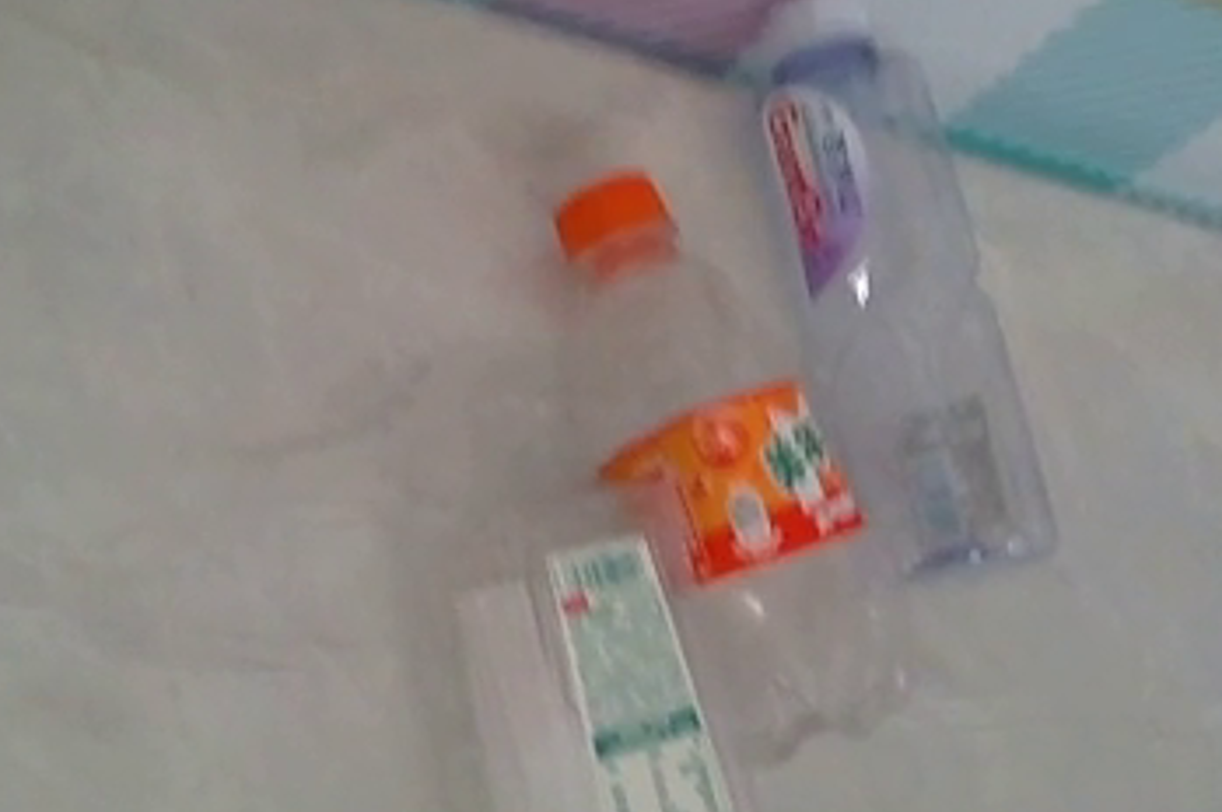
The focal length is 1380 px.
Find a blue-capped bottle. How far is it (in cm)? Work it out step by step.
Pixel: (912, 386)
Endpoints: (800, 309), (975, 258)
Size in the image = √((975 - 800)² + (309 - 258)²) = 182 px
Physical size ≈ 5.2 cm
Distance from the camera = focal length × physical size / size in the image = 1380 × 5.2 / 182 = 39.4 cm
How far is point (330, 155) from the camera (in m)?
0.386
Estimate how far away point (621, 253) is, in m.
0.365
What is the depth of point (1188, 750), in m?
0.431
